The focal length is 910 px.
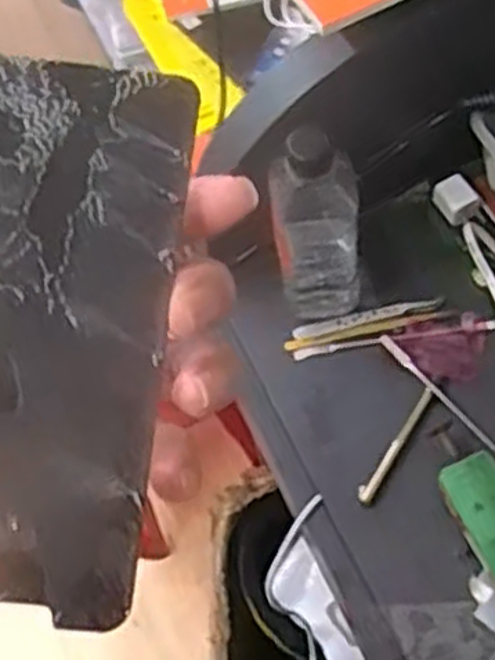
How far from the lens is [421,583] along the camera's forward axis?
0.62 m

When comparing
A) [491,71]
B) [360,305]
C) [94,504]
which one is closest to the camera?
[94,504]

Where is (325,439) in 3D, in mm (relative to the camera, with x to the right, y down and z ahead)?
(58, 79, 676)

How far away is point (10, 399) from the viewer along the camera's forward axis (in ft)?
0.81

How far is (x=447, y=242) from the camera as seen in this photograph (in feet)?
2.33

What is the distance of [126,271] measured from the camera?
0.25 metres

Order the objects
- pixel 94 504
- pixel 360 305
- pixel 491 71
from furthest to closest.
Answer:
pixel 360 305, pixel 491 71, pixel 94 504

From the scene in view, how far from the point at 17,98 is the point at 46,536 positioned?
0.394ft

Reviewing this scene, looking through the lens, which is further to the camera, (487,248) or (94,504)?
(487,248)

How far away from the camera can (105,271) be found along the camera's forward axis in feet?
0.83

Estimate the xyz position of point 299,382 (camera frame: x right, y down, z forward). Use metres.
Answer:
(0.039, 0.039, 0.691)

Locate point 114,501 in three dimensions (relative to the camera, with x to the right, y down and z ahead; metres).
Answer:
(-0.034, 0.043, 0.241)

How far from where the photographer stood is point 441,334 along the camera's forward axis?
68.1cm

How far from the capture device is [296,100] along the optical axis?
22.97 inches

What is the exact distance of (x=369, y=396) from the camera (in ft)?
2.21

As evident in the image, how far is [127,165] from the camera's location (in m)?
0.26

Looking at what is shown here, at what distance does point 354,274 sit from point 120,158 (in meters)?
0.43

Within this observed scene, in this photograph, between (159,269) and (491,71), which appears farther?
(491,71)

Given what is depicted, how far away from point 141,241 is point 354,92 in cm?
37.0

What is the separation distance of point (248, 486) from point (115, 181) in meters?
0.91

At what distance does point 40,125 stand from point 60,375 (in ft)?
0.23

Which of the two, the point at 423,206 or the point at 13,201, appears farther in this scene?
the point at 423,206

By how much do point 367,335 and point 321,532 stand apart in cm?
14.4
